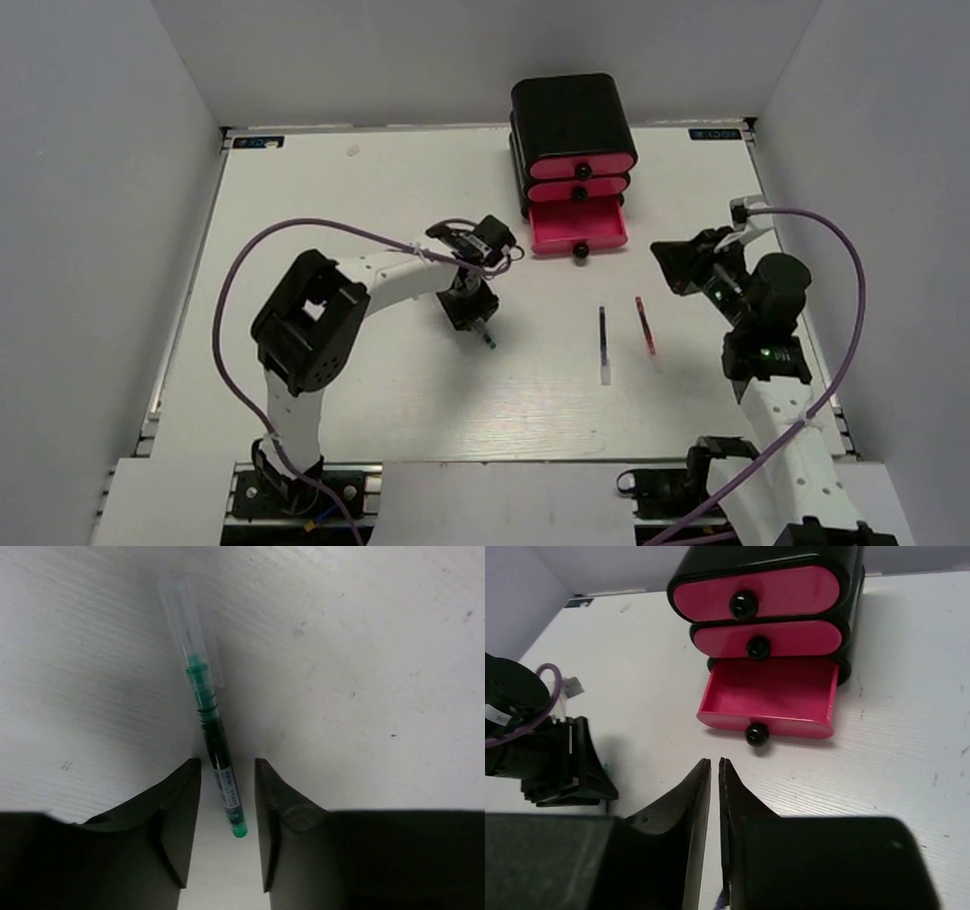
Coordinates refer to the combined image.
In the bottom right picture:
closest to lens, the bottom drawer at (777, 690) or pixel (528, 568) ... The bottom drawer at (777, 690).
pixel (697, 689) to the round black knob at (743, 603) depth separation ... 7.4 in.
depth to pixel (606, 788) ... 15.3 in.
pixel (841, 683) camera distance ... 14.9 in.
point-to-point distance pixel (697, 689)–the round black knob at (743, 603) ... 8.1 in.
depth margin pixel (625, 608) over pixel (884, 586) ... 10.0 in.
